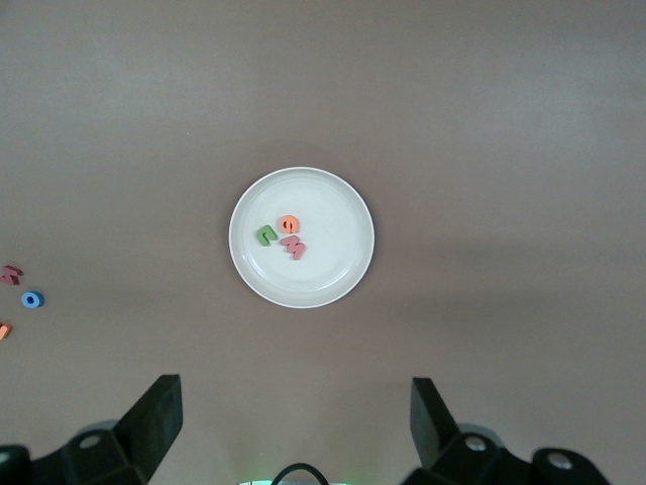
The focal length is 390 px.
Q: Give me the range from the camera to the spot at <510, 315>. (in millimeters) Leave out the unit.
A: 593
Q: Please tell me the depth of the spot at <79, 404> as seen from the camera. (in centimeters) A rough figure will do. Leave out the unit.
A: 61
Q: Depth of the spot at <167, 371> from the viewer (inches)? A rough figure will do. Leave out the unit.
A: 24
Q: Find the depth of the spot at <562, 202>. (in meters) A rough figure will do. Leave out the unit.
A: 0.56
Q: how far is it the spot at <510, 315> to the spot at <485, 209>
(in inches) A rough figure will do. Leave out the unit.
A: 7
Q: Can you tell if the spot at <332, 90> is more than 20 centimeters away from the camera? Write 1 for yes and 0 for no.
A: 1
